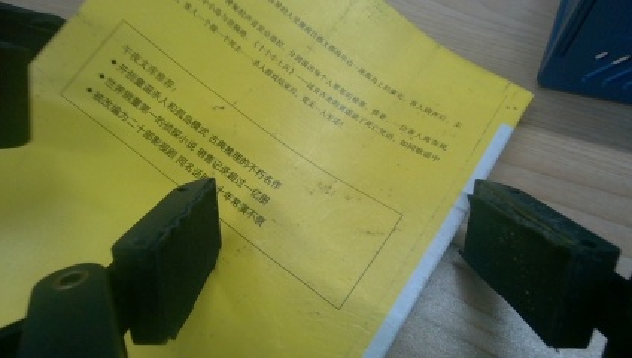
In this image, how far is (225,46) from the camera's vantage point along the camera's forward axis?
0.108 metres

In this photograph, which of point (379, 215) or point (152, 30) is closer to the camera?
point (379, 215)

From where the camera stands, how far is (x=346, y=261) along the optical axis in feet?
0.271

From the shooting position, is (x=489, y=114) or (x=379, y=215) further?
(x=489, y=114)

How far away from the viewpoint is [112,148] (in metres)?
0.101

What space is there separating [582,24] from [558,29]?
2.5 cm

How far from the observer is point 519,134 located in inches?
4.96

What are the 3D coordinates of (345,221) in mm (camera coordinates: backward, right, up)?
(-88, 8, -12)

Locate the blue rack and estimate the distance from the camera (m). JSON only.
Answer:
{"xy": [592, 48], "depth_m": 0.116}

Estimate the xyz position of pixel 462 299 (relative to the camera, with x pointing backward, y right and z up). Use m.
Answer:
(-0.097, 0.044, -0.036)

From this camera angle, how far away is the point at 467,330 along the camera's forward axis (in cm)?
9.3

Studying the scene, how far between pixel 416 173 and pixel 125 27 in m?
0.116

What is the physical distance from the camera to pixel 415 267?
0.297ft

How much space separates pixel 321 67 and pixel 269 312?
0.256 feet

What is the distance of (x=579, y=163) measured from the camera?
0.379ft

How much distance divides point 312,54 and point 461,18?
10.7 cm

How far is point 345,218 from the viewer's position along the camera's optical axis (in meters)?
0.089

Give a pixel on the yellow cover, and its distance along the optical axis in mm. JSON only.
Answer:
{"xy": [298, 149], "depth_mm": 101}

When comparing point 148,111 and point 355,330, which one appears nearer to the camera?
point 355,330
